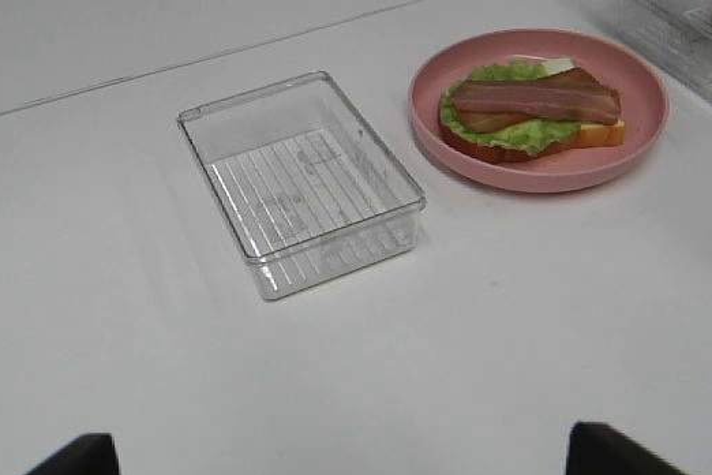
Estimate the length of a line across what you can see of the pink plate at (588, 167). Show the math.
Physical size ≈ 20.5 cm
Edge pixels: (411, 110), (667, 110)
Size in pixels = 667 - 411 = 256 px
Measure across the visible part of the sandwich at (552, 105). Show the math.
Physical size ≈ 14.7 cm
Edge pixels: (439, 123), (618, 95)
Size in pixels = √((618 - 439)² + (123 - 95)²) = 181 px
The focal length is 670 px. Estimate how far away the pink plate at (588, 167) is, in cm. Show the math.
Distance from the camera = focal length × physical size / size in pixels = 670 × 20.5 / 256 = 53.7 cm
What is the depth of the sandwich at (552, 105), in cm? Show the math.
Distance from the camera = focal length × physical size / size in pixels = 670 × 14.7 / 181 = 54.4 cm
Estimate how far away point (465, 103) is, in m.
0.553
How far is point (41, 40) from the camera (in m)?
0.747
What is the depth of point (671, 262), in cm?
47.7
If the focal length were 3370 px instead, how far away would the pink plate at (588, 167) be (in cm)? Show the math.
Distance from the camera = focal length × physical size / size in pixels = 3370 × 20.5 / 256 = 269.9 cm
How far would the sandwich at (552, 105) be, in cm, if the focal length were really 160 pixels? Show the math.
Distance from the camera = focal length × physical size / size in pixels = 160 × 14.7 / 181 = 13.0 cm
